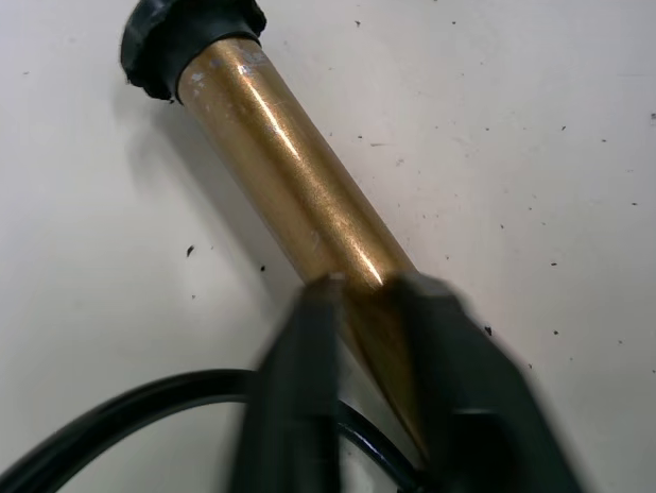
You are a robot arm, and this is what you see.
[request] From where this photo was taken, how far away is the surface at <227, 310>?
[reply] Estimated at 0.127 m.
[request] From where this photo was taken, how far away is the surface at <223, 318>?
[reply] Estimated at 0.127 m.
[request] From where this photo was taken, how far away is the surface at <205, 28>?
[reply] Estimated at 0.106 m.
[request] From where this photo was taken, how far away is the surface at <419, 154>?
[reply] Estimated at 0.128 m.
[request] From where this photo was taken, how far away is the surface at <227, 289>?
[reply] Estimated at 0.128 m.
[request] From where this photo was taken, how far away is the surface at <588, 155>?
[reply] Estimated at 0.123 m.
